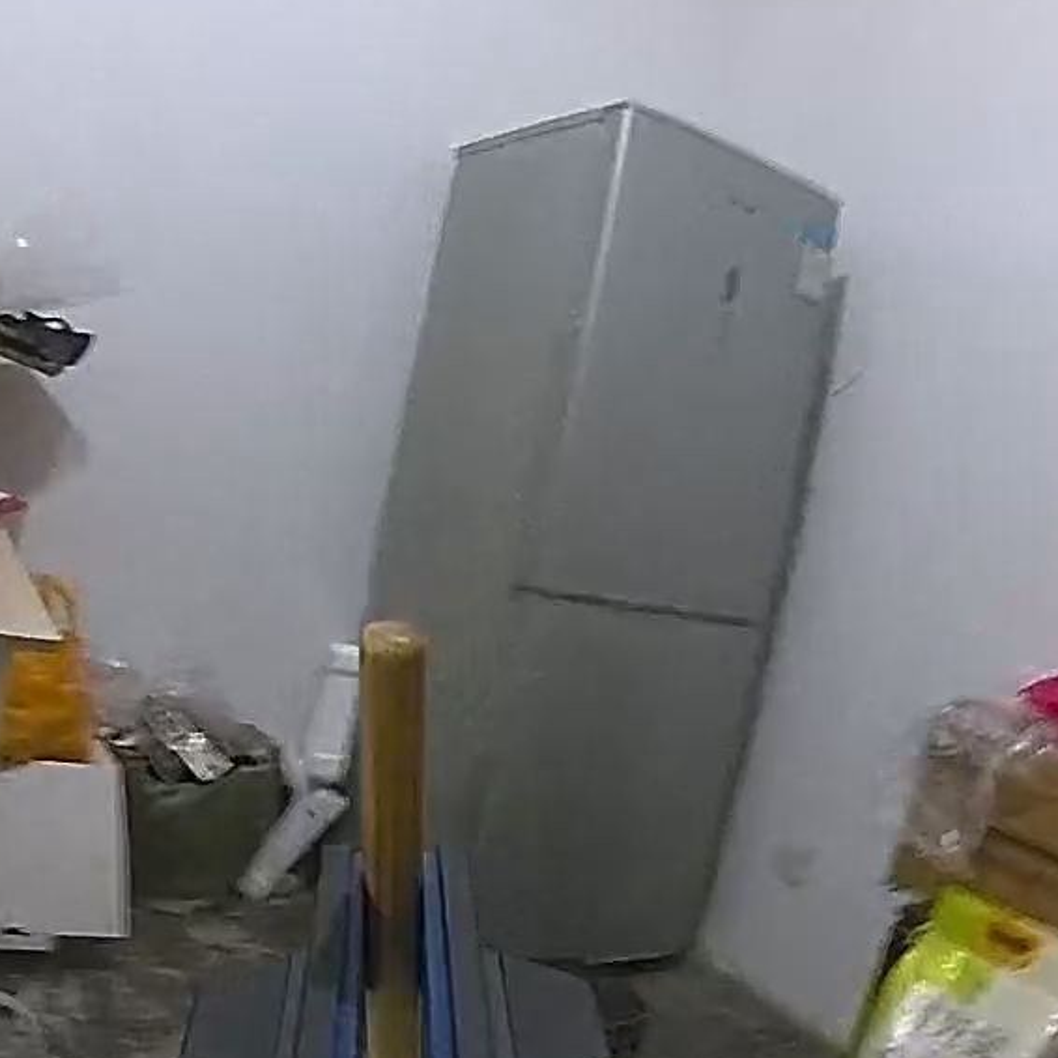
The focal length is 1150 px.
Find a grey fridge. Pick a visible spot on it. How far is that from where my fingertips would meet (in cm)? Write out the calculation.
Where the fingertips would meet: pixel (394, 898), depth: about 13.1 cm
Grey fridge: pixel (632, 283), depth: about 196.4 cm
Ahead = object depth - fingertip depth = 196.4 - 13.1 = 183.3 cm
Right of the fingertips: about 42.1 cm
Down from the fingertips: about -59.7 cm
Total distance = sqrt(ahead^2 + right^2 + down^2) = sqrt(183.3^2 + 42.1^2 + (-59.7)^2) = 197.3 cm
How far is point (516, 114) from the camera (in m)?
2.498
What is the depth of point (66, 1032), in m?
1.590
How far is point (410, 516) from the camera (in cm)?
240.5
